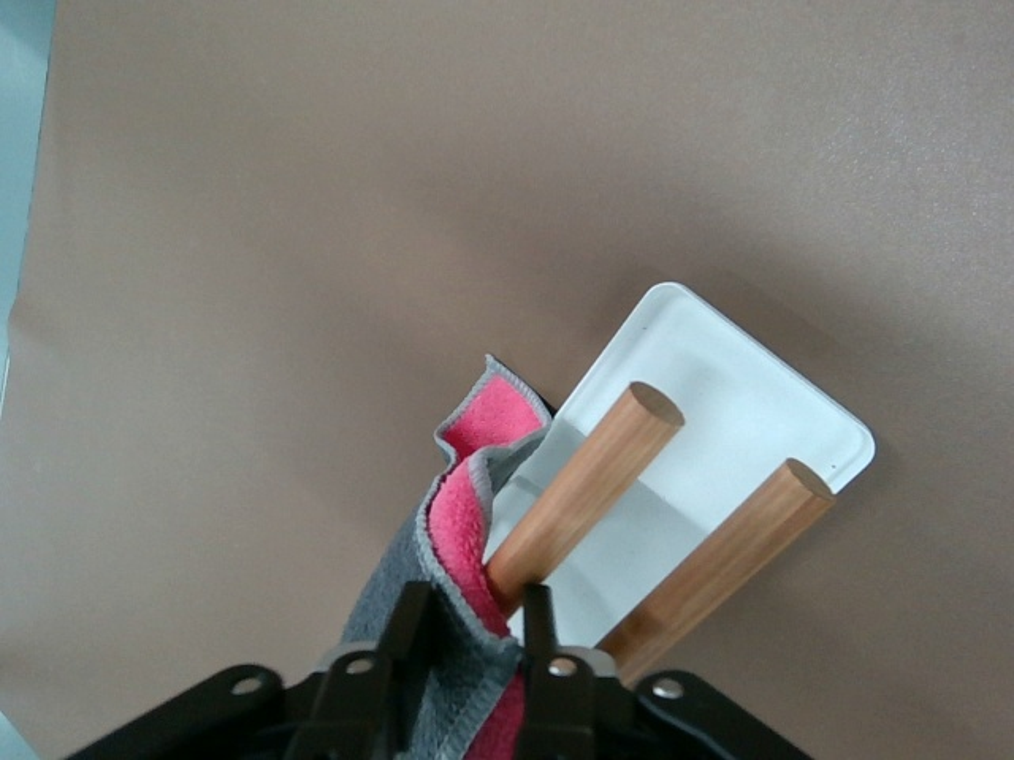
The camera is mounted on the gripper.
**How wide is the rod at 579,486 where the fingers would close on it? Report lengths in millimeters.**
Approximately 15 mm

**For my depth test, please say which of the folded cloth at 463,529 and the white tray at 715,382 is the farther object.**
The white tray

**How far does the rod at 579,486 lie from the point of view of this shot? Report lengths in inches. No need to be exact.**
Approximately 6 in

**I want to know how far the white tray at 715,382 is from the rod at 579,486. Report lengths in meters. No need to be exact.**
Approximately 0.12 m

